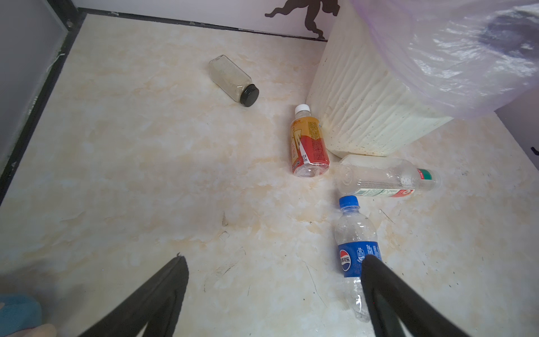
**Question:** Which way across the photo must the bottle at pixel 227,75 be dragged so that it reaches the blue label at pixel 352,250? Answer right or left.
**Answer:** Right

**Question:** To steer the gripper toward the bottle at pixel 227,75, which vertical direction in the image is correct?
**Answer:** Up

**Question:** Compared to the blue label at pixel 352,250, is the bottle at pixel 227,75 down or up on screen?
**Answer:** Up

